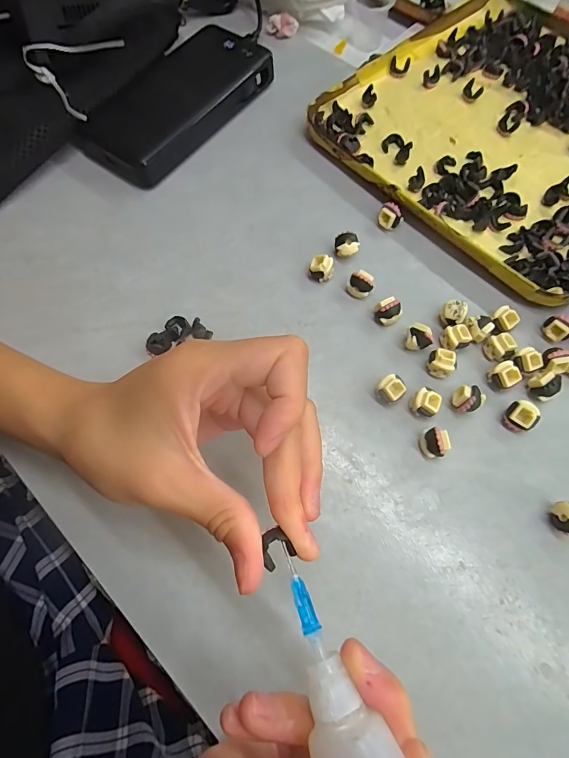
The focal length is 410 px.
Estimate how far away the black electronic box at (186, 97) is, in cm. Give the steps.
Edge pixels: (103, 167), (250, 39)
Real size ≈ 15.7 cm
Size in pixels = sqrt((250 - 103)^2 + (167 - 39)^2) = 195 px
Distance = focal length * real size / size in pixels = 410 * 15.7 / 195 = 33.0 cm
